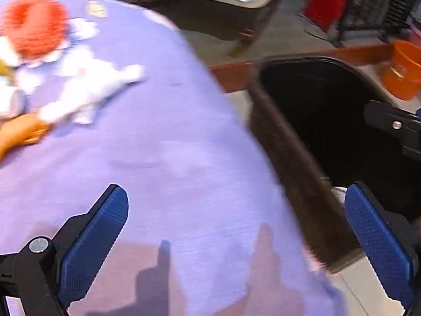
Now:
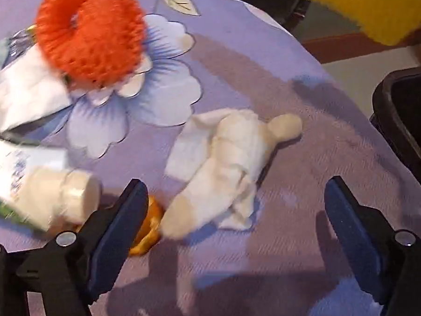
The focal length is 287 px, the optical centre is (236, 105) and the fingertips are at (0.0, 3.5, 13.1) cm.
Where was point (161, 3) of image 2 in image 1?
[83, 11]
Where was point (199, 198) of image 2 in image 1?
[64, 104]
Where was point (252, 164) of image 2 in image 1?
[98, 91]
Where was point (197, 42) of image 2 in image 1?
[100, 32]
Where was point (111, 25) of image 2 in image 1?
[44, 20]
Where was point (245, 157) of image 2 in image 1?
[94, 86]
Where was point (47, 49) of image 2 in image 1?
[6, 32]
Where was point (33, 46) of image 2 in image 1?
[2, 35]
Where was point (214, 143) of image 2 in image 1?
[81, 77]
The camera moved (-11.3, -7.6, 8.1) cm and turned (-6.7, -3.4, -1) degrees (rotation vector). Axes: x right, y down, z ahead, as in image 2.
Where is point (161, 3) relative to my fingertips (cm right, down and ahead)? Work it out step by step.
In image 1: (83, 11)
Lens distortion: too large to triangulate
Depth ≈ 25.1 cm
Right of the camera ≈ -7.1 cm
Down from the camera ≈ -9.5 cm
From the fingertips = (right, down, depth) - fingertips = (-7.1, -9.5, 25.1) - (0.0, 3.5, 13.1) = (-7.1, -13.0, 12.0) cm
Between the fingers? no
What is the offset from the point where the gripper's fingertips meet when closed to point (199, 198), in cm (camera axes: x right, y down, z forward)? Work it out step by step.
In image 1: (64, 104)
Lens distortion: large, but it mostly cancels out here
Without the rotation = (64, 104) rotated by (6.7, 3.4, 1) degrees = (86, 68)
Shift in y = 68 - 198 = -130 px
Pixels from centre = 68 - 105 = -37 px
Depth = (focal length × move down - pixels from centre × move ahead) / shift = (287 × (-7.6) - (-37) × 8.1) / (-130) = (-2181.2 - (-299.7)) / (-130) = -1881.5 / (-130) = 14.5 cm
Right of the camera ≈ -2.0 cm
Down from the camera ≈ 4.9 cm
From the fingertips = (right, down, depth) - fingertips = (-2.0, 4.9, 14.5) - (0.0, 3.5, 13.1) = (-2.0, 1.4, 1.4) cm
Between the fingers? maybe
